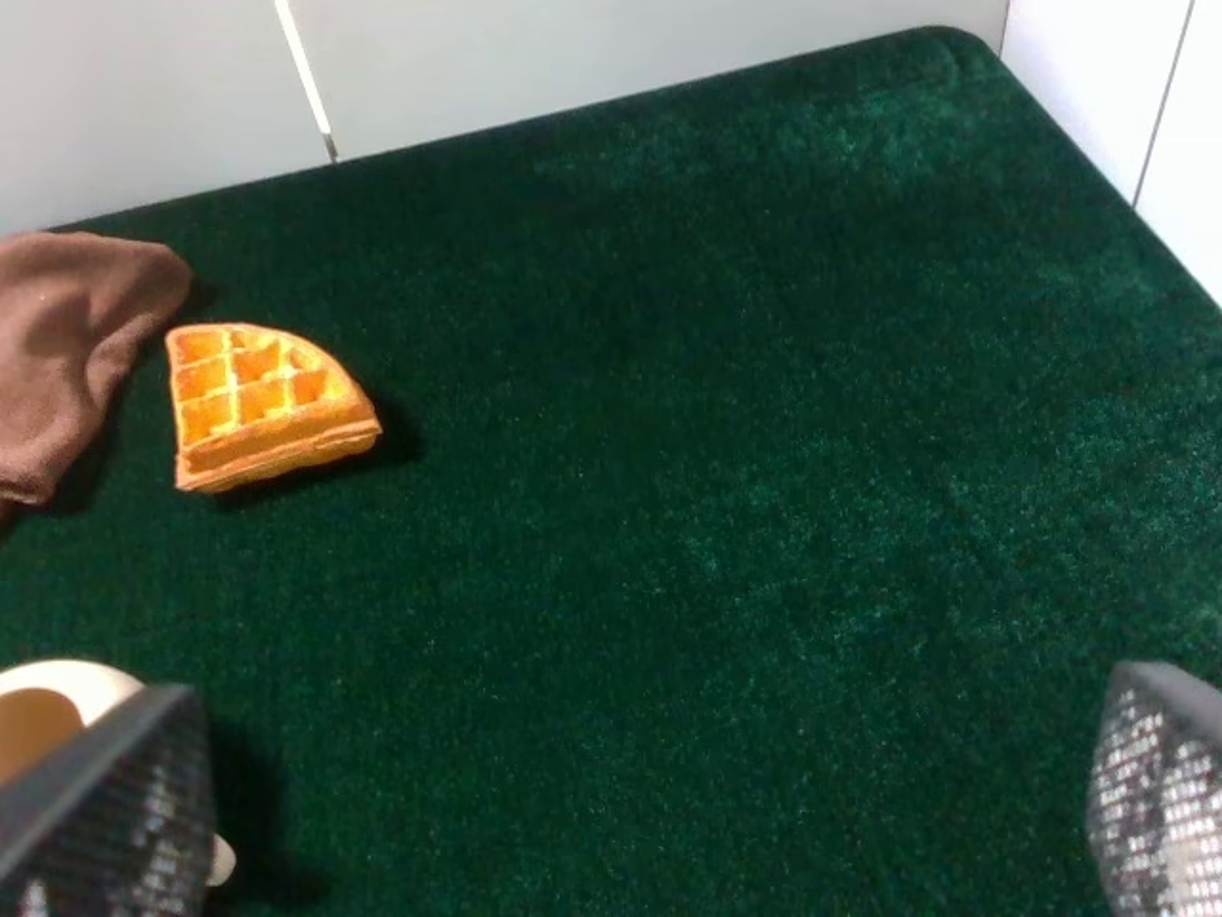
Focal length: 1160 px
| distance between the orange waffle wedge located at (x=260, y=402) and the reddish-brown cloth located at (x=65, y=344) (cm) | 12 |
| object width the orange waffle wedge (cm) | 8 |
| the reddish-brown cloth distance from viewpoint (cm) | 54 |
